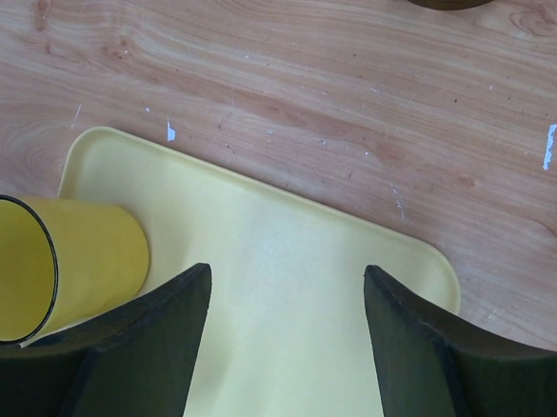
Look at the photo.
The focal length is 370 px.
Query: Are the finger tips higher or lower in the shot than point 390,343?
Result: higher
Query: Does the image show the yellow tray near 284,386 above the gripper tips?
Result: no
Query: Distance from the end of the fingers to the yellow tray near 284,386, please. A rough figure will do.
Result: approx. 14 cm
